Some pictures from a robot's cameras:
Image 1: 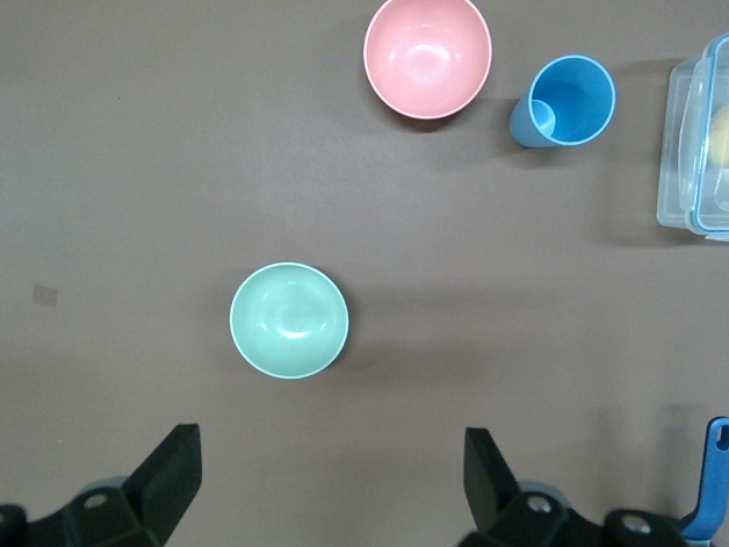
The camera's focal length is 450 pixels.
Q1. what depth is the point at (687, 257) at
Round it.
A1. about 22 inches

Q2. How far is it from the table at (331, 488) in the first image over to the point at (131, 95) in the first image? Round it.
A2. about 22 inches

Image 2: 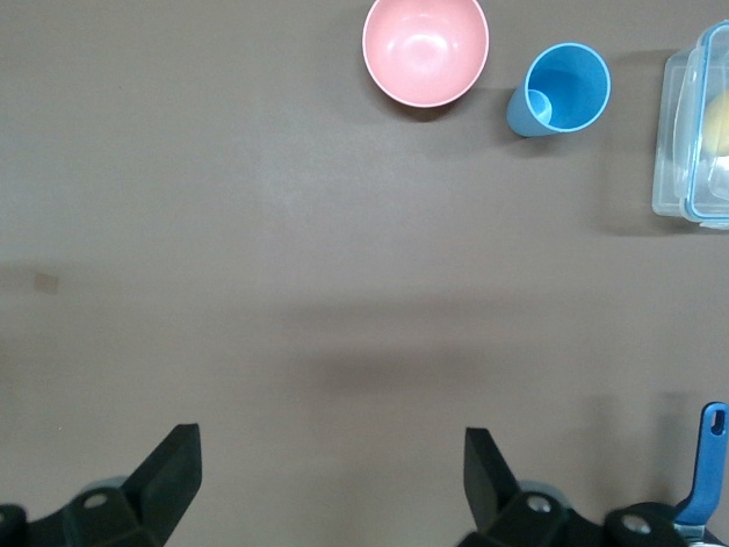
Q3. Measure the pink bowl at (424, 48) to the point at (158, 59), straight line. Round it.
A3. about 12 inches

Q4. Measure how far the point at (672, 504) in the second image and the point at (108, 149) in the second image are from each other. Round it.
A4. about 34 inches

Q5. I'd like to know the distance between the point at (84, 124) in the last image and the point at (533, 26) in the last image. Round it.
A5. about 22 inches

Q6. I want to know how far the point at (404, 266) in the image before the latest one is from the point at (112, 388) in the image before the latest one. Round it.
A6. about 16 inches

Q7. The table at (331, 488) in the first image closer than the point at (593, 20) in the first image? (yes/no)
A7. no

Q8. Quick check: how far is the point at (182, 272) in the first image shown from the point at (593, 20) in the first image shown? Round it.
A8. about 23 inches

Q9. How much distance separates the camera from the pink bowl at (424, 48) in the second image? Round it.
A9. about 20 inches

